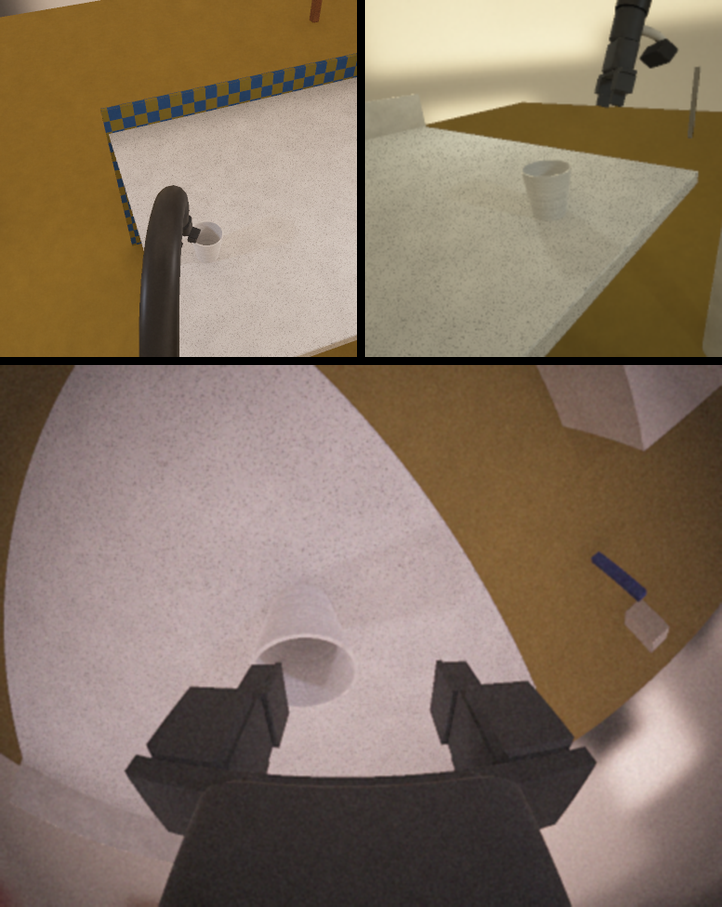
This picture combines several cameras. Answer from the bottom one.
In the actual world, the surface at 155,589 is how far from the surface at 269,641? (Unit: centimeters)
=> 14.6cm.
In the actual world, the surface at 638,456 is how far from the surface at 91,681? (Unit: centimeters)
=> 199.4cm.
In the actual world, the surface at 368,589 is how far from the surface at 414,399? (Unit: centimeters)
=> 75.8cm.
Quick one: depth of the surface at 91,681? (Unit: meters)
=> 0.288m.
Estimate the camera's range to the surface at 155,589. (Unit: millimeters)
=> 235mm.
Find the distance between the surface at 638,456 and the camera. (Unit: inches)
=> 31.2in.
